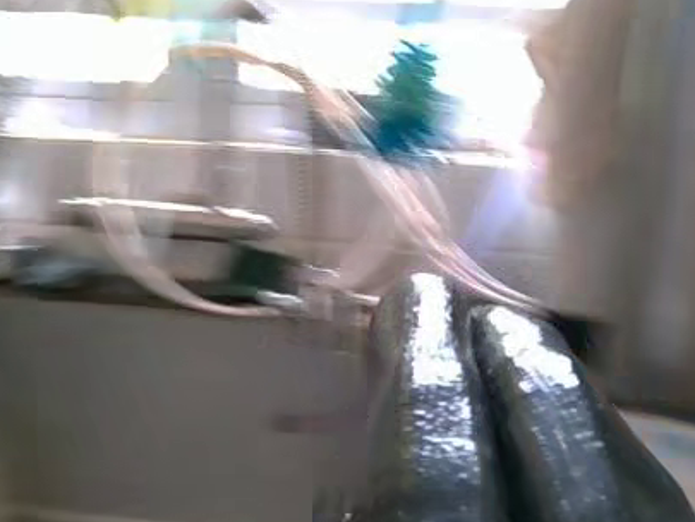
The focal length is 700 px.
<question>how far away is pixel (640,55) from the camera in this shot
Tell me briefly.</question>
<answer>I'd estimate 428 mm.</answer>
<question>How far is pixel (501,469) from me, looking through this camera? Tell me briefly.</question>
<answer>61 mm, roughly.</answer>
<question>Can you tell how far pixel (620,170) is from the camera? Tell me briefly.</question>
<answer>Close to 442 mm.</answer>
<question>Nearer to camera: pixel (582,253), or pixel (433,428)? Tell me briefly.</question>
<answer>Pixel (433,428) is the nearer one.</answer>
